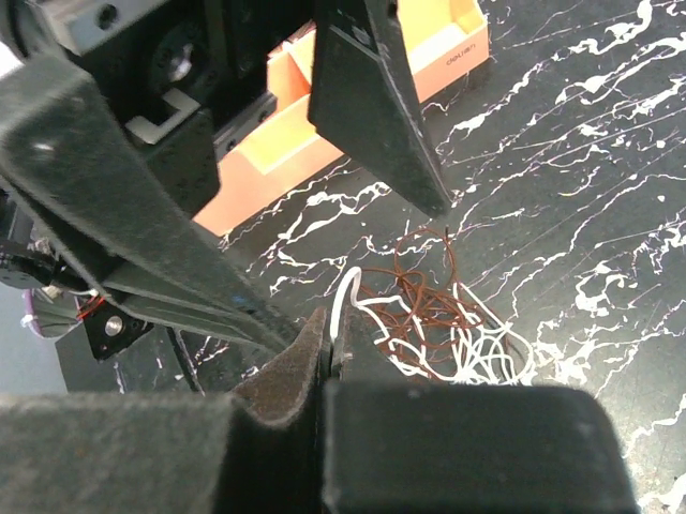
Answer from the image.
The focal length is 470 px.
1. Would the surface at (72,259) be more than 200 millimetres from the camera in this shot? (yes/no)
No
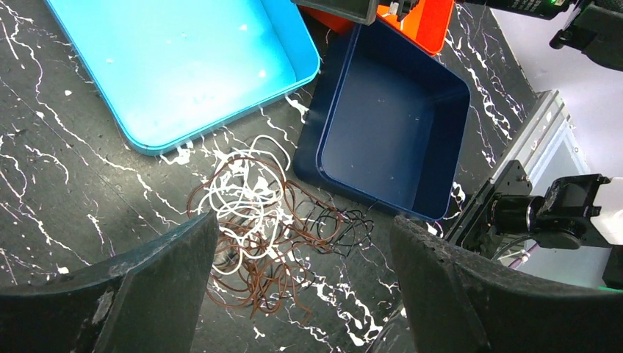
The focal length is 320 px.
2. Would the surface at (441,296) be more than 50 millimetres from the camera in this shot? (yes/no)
Yes
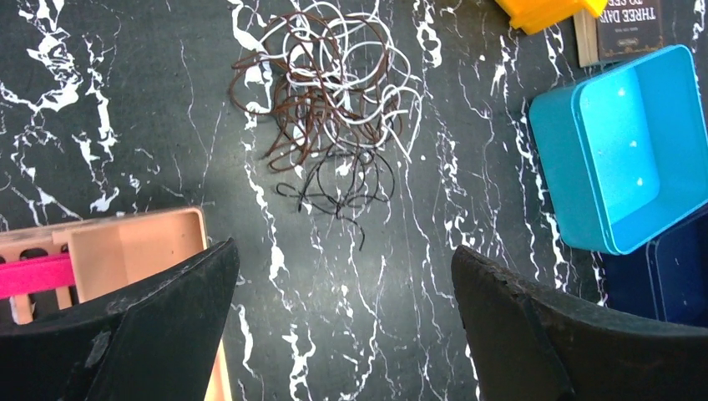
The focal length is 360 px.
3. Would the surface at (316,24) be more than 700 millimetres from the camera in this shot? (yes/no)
No
